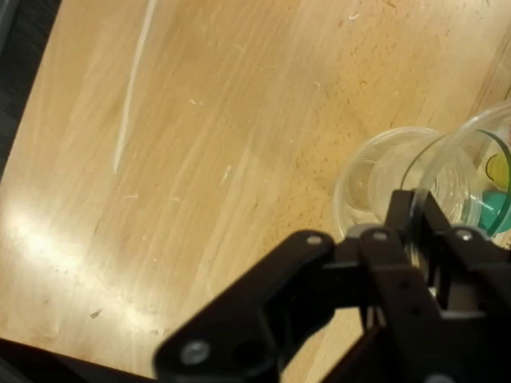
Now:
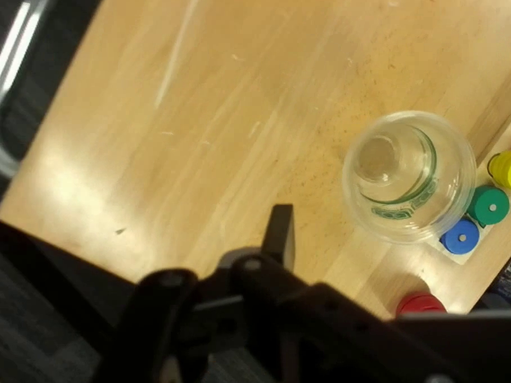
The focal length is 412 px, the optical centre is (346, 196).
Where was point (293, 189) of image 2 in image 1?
[279, 233]
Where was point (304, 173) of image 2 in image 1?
[289, 213]
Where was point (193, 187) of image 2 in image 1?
[169, 250]
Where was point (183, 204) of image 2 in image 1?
[161, 271]
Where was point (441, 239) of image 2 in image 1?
hidden
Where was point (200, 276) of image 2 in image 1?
hidden
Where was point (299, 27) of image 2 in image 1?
[256, 58]
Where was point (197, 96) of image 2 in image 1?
[157, 151]
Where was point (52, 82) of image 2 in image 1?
hidden
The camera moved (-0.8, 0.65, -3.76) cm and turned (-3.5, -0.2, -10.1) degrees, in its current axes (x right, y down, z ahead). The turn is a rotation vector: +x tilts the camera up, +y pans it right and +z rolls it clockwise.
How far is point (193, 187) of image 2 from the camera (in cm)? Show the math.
In image 1: (169, 250)
Lens distortion: small
With the camera's turn undone = (169, 250) rotated by (3.5, 0.2, 10.1) degrees = (167, 193)
Parallax in x = 167 − 193 = -26 px
Pixels from centre = 167 − 346 = -179 px
Depth = (focal length × move right − pixels from centre × move ahead) ÷ parallax = (412 × (-0.8) − (-179) × (-3.76)) ÷ (-26) = (-329.6 − 673.04) ÷ (-26) = -1002.64 ÷ (-26) = 38.6 cm
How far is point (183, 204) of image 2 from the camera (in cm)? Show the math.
In image 1: (161, 271)
Lens distortion: small
With the camera's turn undone = (161, 271) rotated by (3.5, 0.2, 10.1) degrees = (156, 212)
Parallax in x = 156 − 183 = -27 px
Pixels from centre = 156 − 346 = -190 px
Depth = (focal length × move right − pixels from centre × move ahead) ÷ parallax = (412 × (-0.8) − (-190) × (-3.76)) ÷ (-27) = (-329.6 − 714.4) ÷ (-27) = -1044 ÷ (-27) = 38.7 cm
